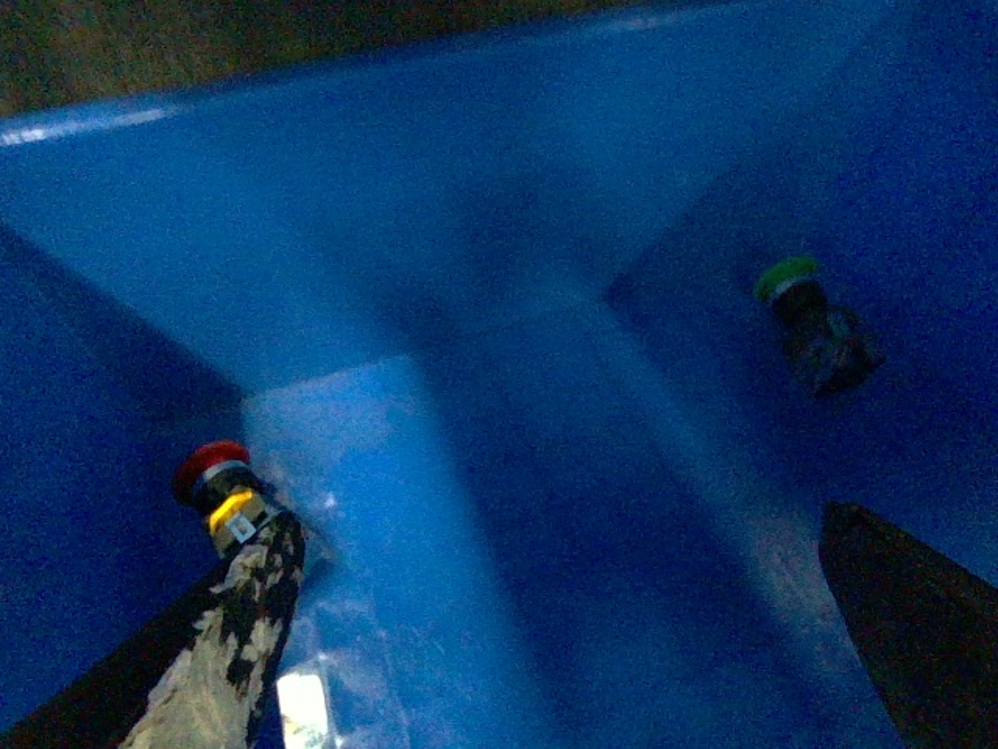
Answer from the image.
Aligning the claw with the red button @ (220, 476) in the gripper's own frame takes 135 mm to the left and 101 mm down.
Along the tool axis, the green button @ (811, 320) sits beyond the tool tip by 233 mm.
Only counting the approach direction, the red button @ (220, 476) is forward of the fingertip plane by 140 mm.
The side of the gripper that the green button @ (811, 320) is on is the right.
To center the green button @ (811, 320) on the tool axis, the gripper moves 154 mm to the right and 70 mm down.
